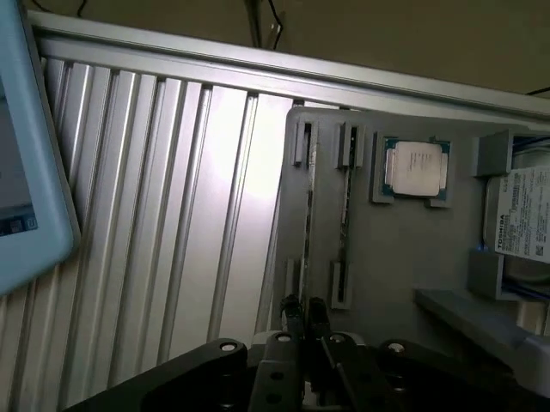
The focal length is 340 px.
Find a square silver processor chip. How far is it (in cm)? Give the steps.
Location: (417, 165)
Edge pixels: (386, 167), (447, 170)
Apparent span = sqrt((447 - 386)^2 + (170 - 167)^2) = 61 px
Actual span: about 4.9 cm
Distance from the camera = focal length * actual span / apparent span = 340 * 4.9 / 61 = 27.3 cm
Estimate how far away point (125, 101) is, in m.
0.282
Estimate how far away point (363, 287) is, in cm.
27.5
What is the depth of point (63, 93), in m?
0.285
